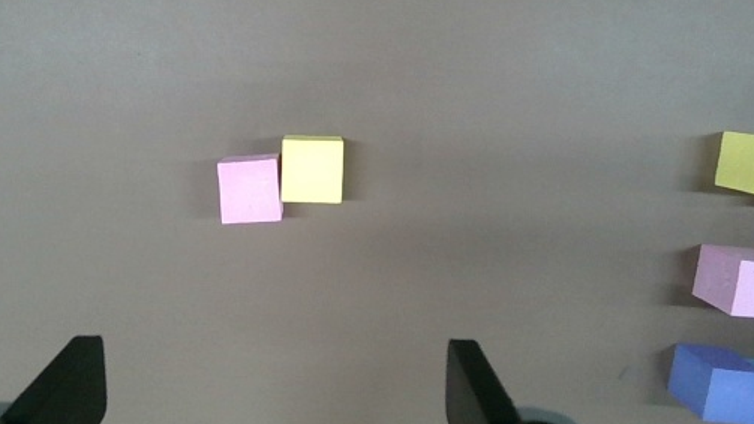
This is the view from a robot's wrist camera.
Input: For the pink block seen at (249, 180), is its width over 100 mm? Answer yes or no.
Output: No.
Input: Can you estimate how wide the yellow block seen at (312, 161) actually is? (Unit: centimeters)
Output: I'd estimate 6 cm.
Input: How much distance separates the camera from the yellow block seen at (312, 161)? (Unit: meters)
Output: About 0.58 m from the camera.
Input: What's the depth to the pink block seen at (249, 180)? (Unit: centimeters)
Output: Around 58 cm.
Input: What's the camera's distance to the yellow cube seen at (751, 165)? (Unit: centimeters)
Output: The yellow cube seen at (751, 165) sits about 59 cm away.
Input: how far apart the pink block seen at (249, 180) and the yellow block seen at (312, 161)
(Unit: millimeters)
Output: About 65 mm apart.
